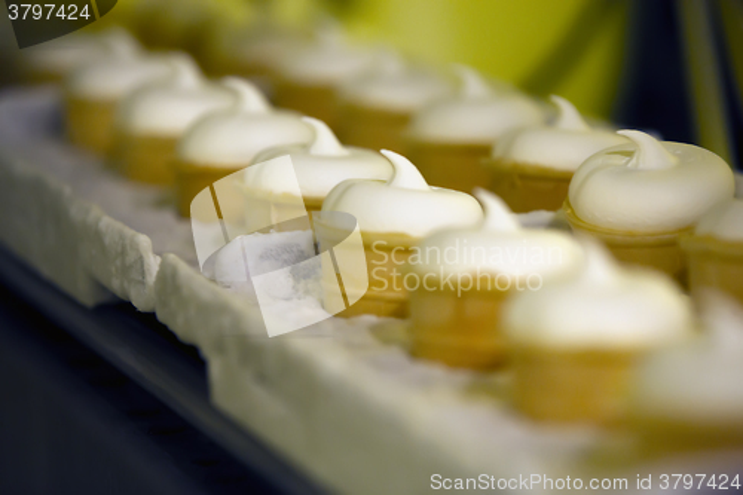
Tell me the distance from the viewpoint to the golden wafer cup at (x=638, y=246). 43.1 centimetres.
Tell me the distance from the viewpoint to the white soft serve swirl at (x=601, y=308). 35.5 centimetres.
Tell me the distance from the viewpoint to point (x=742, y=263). 39.3 centimetres.
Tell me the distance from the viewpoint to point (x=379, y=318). 44.6 centimetres.
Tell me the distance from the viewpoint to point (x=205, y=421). 48.0 centimetres.
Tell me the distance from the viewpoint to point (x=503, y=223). 40.3 centimetres.
